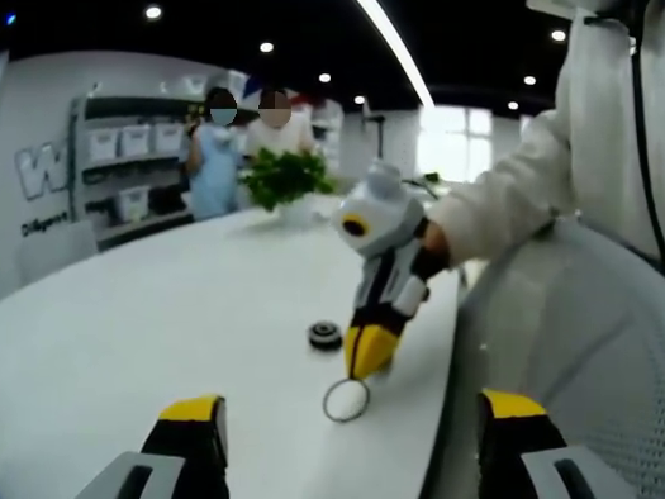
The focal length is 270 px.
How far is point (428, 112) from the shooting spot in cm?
464.2

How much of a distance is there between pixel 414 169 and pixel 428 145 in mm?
576

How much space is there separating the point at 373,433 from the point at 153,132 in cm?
251.0

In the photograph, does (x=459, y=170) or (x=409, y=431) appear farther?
(x=459, y=170)

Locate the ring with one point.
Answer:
(347,400)

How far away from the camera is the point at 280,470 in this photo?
0.151m

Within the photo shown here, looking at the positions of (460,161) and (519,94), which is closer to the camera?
(519,94)

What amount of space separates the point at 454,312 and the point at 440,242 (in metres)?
0.195

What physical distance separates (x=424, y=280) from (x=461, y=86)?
491.1cm

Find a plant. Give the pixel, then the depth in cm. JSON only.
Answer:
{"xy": [284, 177], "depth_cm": 93.5}

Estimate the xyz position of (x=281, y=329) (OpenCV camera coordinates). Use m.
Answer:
(-0.070, 0.108, 0.351)

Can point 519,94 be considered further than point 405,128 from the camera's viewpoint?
No

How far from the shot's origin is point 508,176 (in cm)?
24.7

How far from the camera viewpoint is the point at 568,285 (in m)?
0.185

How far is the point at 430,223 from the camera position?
0.254 meters

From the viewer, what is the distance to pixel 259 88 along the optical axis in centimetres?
335.6

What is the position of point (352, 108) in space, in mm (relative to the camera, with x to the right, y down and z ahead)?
(389, -2997, 5143)

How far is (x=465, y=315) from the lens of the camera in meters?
0.404

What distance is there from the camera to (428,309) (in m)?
0.398
